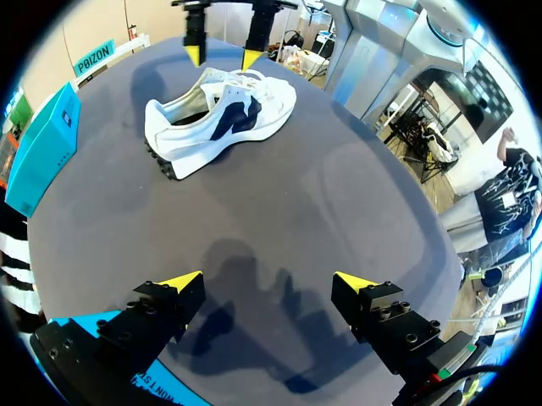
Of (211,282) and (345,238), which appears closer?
(211,282)

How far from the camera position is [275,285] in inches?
8.77

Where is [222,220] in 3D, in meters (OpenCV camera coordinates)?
(-0.066, 0.018, 0.243)

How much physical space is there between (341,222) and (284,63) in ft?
7.670

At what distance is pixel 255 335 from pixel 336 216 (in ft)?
0.707

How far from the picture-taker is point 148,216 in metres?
0.225

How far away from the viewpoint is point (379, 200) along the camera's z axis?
30.3 centimetres

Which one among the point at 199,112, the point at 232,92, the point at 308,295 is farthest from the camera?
the point at 199,112

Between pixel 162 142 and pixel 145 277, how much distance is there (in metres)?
0.186

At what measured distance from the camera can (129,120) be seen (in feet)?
0.927

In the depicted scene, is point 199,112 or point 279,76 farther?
point 279,76

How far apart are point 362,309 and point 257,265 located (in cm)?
17.8

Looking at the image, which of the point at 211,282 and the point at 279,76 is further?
the point at 279,76

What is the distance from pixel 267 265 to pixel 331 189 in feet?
0.535

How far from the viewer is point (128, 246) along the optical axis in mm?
202

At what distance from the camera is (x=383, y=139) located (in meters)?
1.548

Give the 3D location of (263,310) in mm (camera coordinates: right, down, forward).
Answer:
(-8, 137, 208)

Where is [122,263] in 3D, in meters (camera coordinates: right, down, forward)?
(-0.221, 0.085, 0.191)

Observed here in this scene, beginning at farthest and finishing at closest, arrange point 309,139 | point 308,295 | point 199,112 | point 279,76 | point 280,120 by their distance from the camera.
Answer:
point 279,76
point 309,139
point 280,120
point 199,112
point 308,295

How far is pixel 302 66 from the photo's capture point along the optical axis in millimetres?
1747

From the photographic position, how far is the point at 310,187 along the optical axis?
0.285 m

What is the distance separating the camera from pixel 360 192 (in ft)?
0.985

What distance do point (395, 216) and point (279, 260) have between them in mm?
252
